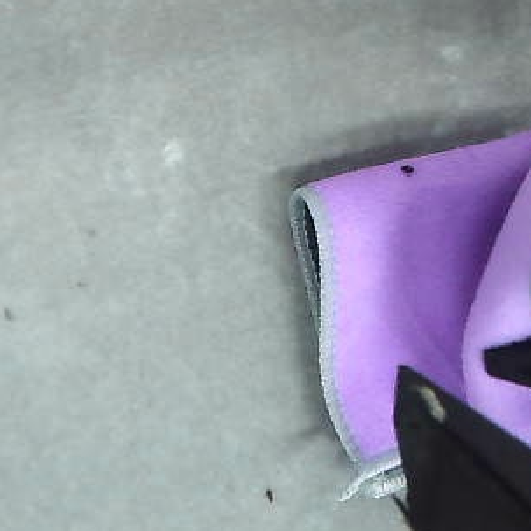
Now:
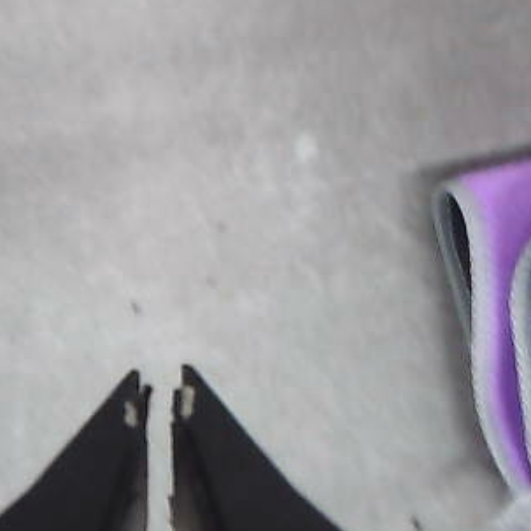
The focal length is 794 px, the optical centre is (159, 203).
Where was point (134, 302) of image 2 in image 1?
[6, 309]
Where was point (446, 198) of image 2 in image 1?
[299, 202]
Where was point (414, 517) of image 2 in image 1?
[267, 489]
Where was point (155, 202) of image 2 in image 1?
[26, 211]
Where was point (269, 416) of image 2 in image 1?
[138, 410]
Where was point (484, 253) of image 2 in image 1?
[331, 254]
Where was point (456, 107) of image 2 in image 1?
[312, 114]
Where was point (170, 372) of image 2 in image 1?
[44, 375]
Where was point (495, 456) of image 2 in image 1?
[339, 436]
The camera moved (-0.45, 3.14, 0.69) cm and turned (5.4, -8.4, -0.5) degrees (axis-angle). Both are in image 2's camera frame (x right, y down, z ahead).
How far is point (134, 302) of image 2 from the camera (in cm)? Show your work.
In image 1: (6, 309)
Lens distortion: small
Without the rotation = (6, 309) rotated by (-5.4, 8.4, 0.5) degrees = (122, 383)
Shift in y = 383 - 302 = 81 px
Pixels from centre = 383 - 203 = 180 px
Depth = (focal length * move down - pixels from centre * move ahead) / shift = (794 * 3.14 - 180 * 0.69) / 81 = (2493.16 - 124.2) / 81 = 2368.96 / 81 = 29.2 cm
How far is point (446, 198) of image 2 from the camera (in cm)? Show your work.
In image 1: (299, 202)
Lens distortion: small
Without the rotation = (299, 202) rotated by (-5.4, 8.4, 0.5) degrees = (424, 280)
Shift in y = 280 - 198 = 82 px
Pixels from centre = 280 - 203 = 77 px
Depth = (focal length * move down - pixels from centre * move ahead) / shift = (794 * 3.14 - 77 * 0.69) / 82 = (2493.16 - 53.13) / 82 = 2440.03 / 82 = 29.8 cm
